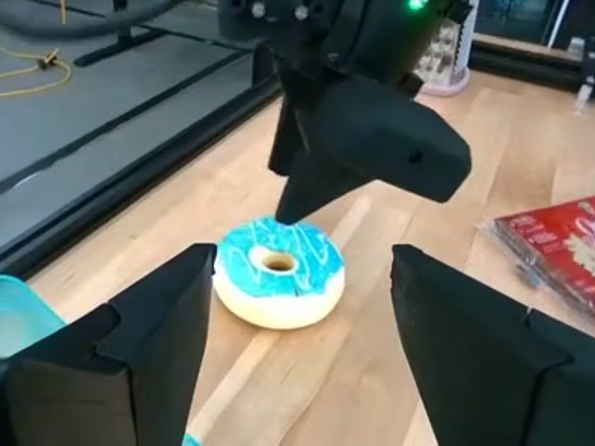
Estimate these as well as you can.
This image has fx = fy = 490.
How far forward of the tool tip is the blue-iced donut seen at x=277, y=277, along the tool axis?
About 15.5 cm.
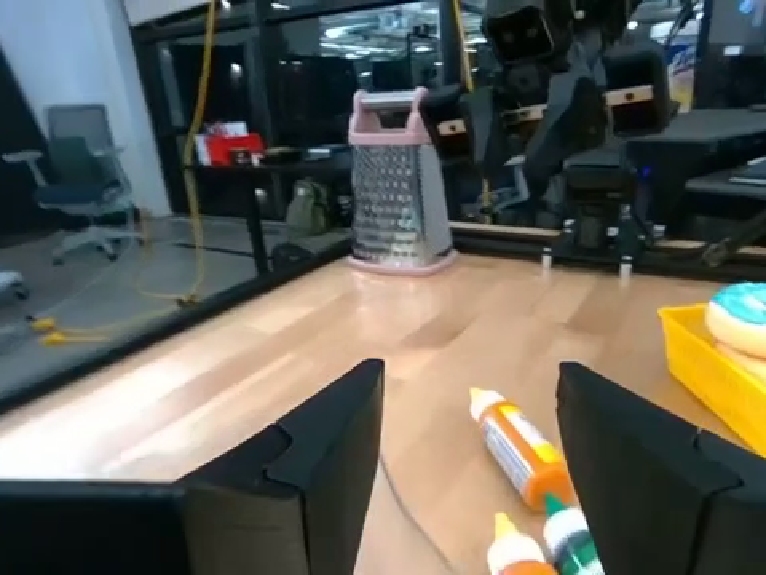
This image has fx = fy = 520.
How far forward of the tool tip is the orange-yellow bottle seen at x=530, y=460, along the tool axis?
About 16.0 cm.
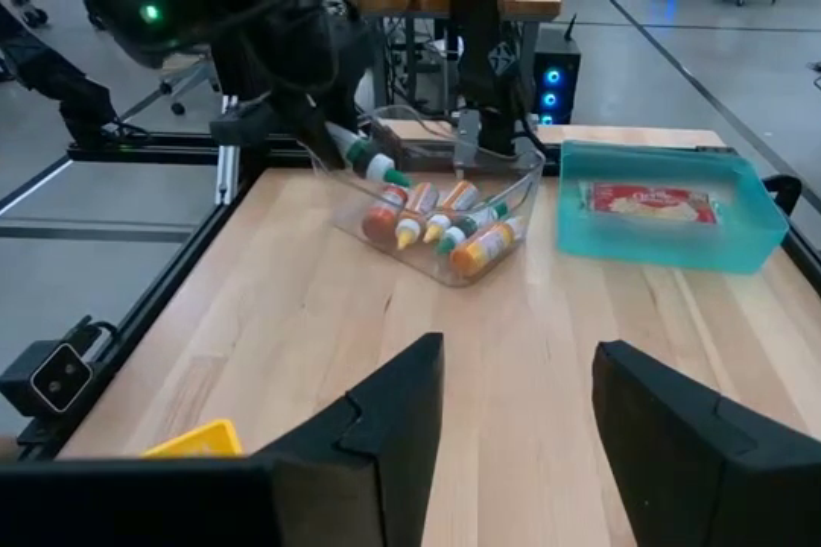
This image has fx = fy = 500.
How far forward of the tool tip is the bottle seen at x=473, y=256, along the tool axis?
About 40.8 cm.
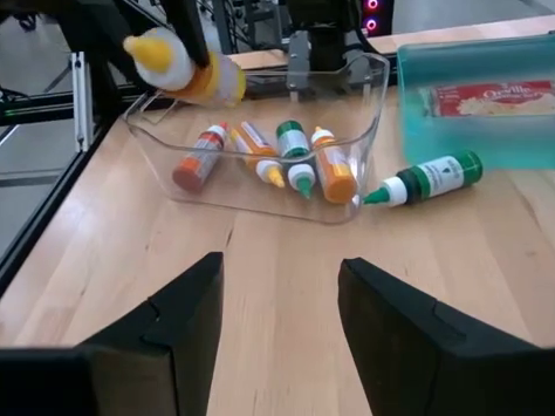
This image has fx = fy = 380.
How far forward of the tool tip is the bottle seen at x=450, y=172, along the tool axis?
About 25.9 cm.
